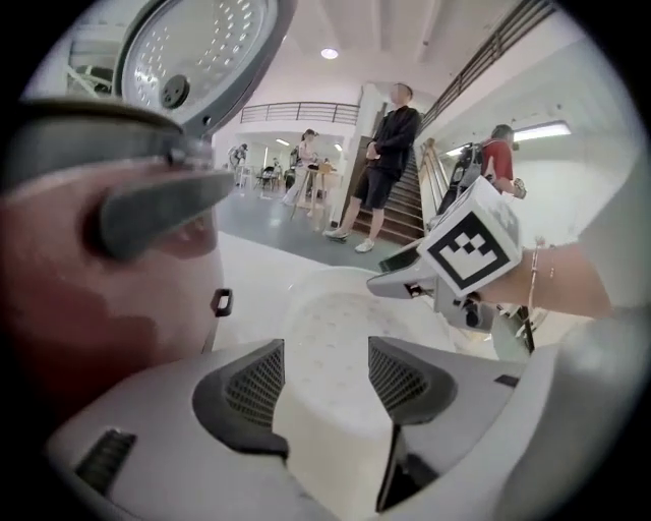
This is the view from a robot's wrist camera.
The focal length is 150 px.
Q: If you stretched a string from the spot at pixel [377, 250] straight to the spot at pixel [389, 310], how long would it be? Roughly is fine. Answer in a sentence.
A: It's about 177cm.
Q: If you stretched a string from the spot at pixel [441, 245] straight to the spot at pixel [240, 173], how long would it be? Roughly is fine. Answer in a sentence.
A: It's about 558cm.
Q: If you stretched a string from the spot at pixel [320, 328] straight to the spot at pixel [262, 255], how long would it be? Roughly is fine. Answer in a sentence.
A: It's about 21cm.
Q: If I'm looking through this camera, how far away is the spot at pixel [389, 310]? Roughly is fine. Answer in a sentence.
A: I'd estimate 24cm.
Q: What is the depth value of the spot at pixel [357, 146]? Roughly is fine. Tell me briefly.
A: About 163cm.
